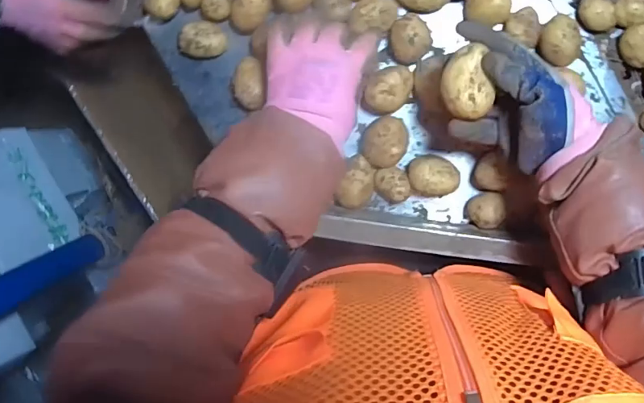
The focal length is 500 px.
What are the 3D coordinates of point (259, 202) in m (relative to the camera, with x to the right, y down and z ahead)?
(-0.046, 0.001, 0.364)

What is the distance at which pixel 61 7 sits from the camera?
1.352 ft

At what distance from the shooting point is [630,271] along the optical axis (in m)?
0.313

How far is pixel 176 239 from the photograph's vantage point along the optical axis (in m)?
0.332

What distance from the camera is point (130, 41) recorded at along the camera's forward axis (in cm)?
84.9

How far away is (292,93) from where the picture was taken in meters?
0.431

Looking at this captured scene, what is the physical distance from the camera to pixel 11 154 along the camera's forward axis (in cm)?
97.8

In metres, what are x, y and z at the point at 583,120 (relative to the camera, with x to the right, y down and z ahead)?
(0.201, -0.061, 0.341)

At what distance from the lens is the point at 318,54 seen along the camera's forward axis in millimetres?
431

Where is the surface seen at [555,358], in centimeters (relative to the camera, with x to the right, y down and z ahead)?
(13.7, 9.5, 26.1)

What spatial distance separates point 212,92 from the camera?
55.2cm

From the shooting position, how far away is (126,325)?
0.282m
